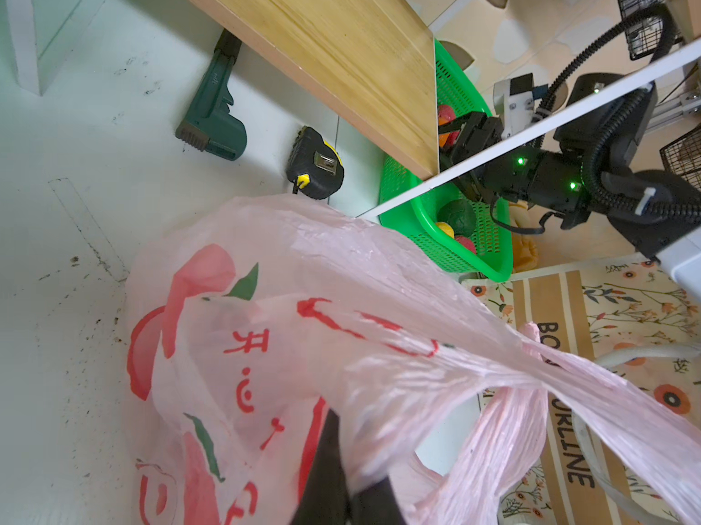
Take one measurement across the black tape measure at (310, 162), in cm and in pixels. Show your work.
Physical size ≈ 7.1 cm
Edge pixels: (289, 157), (343, 171)
Apparent size = √((343 - 289)² + (171 - 157)²) = 56 px
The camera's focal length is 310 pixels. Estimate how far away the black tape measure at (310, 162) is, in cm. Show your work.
Depth = focal length · physical size / apparent size = 310 · 7.1 / 56 = 39.3 cm
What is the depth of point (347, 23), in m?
0.245
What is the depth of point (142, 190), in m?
0.266
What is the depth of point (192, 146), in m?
0.300
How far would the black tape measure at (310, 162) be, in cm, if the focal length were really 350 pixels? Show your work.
Depth = focal length · physical size / apparent size = 350 · 7.1 / 56 = 44.4 cm
